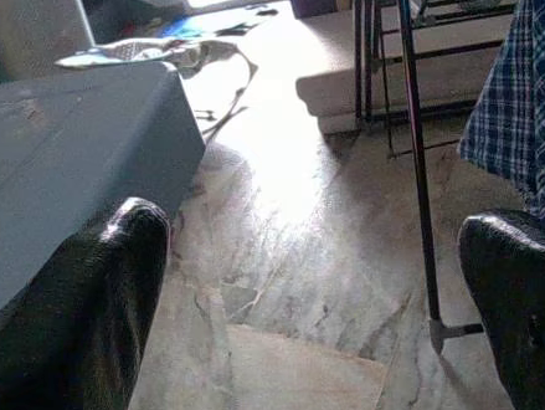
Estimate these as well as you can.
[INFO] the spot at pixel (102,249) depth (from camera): 7.4 centimetres.
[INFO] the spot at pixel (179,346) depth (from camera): 99.0 centimetres.
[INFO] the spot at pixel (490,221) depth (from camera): 9.3 centimetres.
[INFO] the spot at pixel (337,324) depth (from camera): 96.1 centimetres.
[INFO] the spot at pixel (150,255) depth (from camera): 9.0 centimetres.
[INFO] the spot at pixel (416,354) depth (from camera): 88.1 centimetres.
